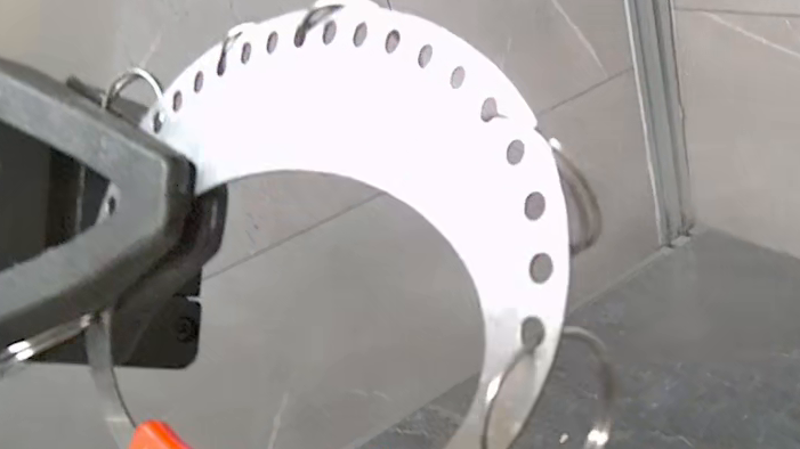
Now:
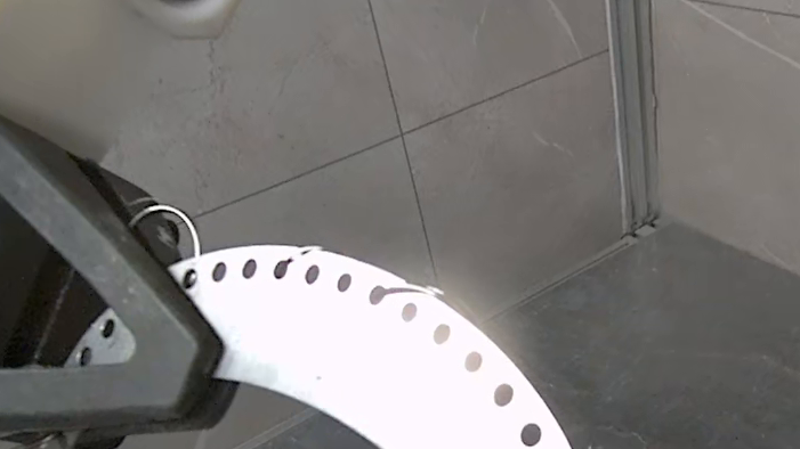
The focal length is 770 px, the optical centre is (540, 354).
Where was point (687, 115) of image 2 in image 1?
[715, 124]
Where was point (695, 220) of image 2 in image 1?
[730, 226]
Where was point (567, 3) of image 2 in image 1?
[590, 26]
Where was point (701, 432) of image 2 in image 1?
[747, 431]
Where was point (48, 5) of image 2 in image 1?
moved
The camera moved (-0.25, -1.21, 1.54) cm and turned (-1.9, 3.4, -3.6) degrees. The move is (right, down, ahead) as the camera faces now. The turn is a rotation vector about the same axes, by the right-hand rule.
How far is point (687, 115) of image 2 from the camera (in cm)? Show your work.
Same point in image 1: (715, 124)
Lens distortion: small, but non-square pixels can throw off triangulation
Estimated depth ≈ 85.2 cm
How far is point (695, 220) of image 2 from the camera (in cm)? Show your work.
Same point in image 1: (730, 226)
Lens distortion: small
Corrected for the turn = (730, 226) rotated by (1.9, -3.4, 3.6) degrees = (692, 212)
Parallax in y = 212 - 220 = -8 px, too small to triangulate
Estimated depth ≈ 90.8 cm
